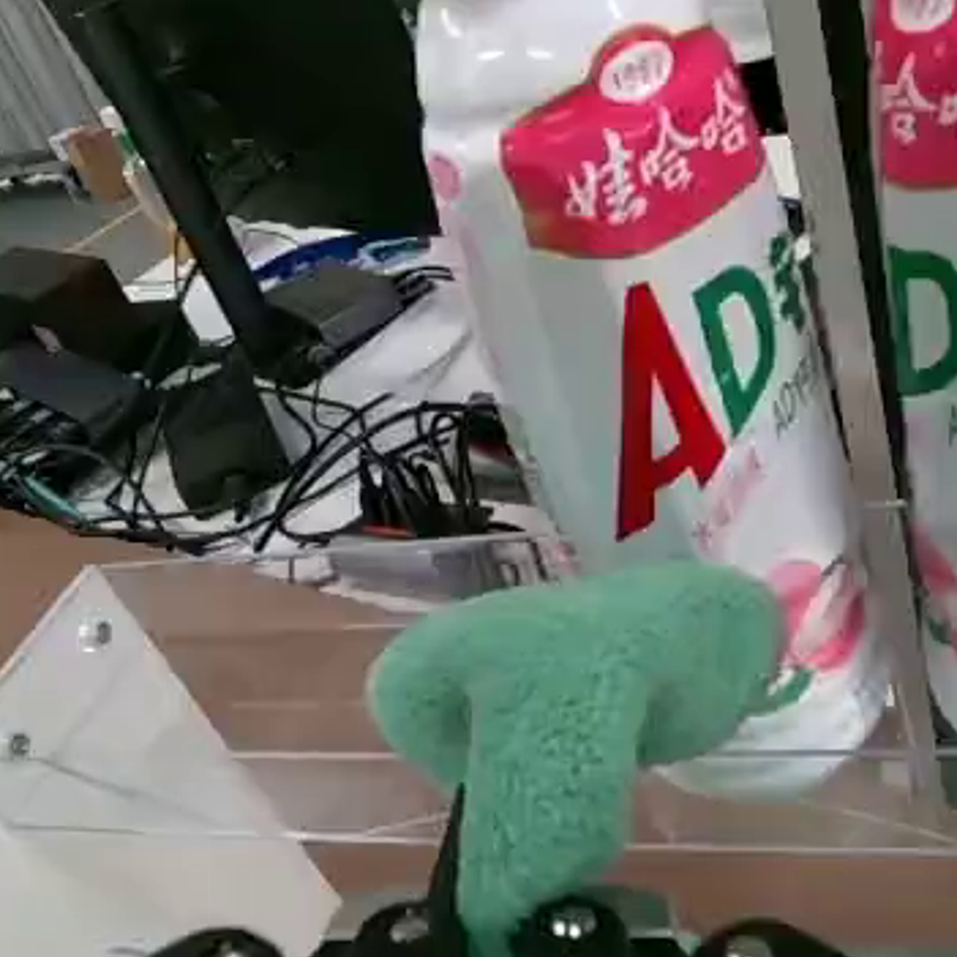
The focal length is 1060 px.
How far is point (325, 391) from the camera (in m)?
0.899
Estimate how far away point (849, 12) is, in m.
0.242
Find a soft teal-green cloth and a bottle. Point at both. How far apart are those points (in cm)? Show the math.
Soft teal-green cloth: pixel (535, 699), depth ~ 13.6 cm
Bottle: pixel (601, 181), depth ~ 15.4 cm
Gap across the image ~ 7.2 cm
Depth gap = 15.4 - 13.6 = 1.8 cm
Distance = sqrt(gap across the image**2 + depth gap**2) = sqrt(7.2**2 + 1.8**2) = 7.4 cm
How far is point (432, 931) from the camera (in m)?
0.107
